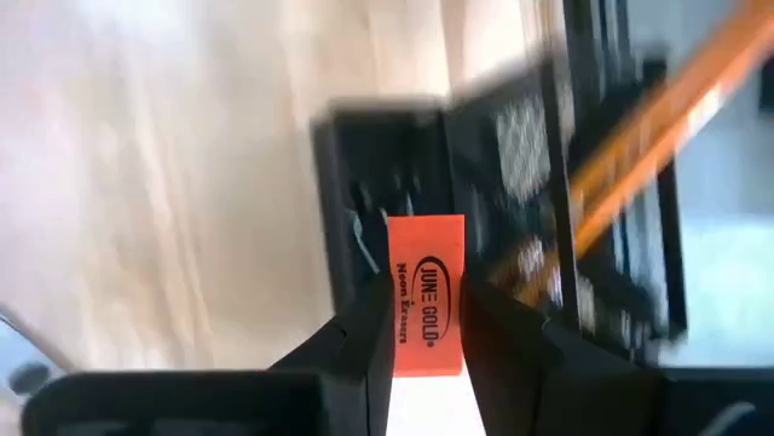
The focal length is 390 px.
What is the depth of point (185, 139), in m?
0.16
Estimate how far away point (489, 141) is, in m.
0.21
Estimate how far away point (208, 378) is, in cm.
3.5
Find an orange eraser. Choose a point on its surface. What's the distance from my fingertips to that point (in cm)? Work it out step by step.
Where the fingertips would meet: at (431, 286), depth ≈ 10.9 cm
Orange eraser: at (426, 236), depth ≈ 9.5 cm
Ahead = object depth - fingertip depth = 9.5 - 10.9 = -1.4 cm
Right of the fingertips ≈ -0.3 cm
Down from the fingertips ≈ -1.4 cm
Distance = sqrt(ahead^2 + right^2 + down^2) = sqrt((-1.4)^2 + (-0.3)^2 + (-1.4)^2) = 2.0 cm
